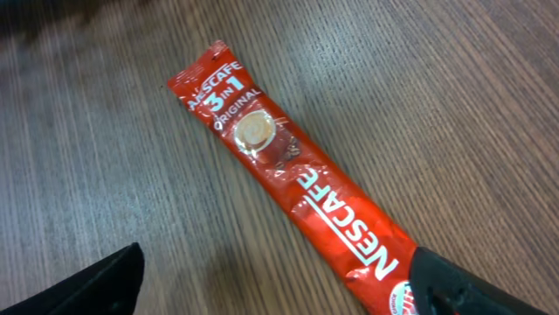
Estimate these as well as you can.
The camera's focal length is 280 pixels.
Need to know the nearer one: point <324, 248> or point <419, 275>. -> point <419, 275>
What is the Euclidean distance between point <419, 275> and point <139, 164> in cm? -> 12.6 centimetres
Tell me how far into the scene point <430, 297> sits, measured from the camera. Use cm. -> 8.3 centimetres
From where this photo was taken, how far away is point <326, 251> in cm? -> 11.0 centimetres
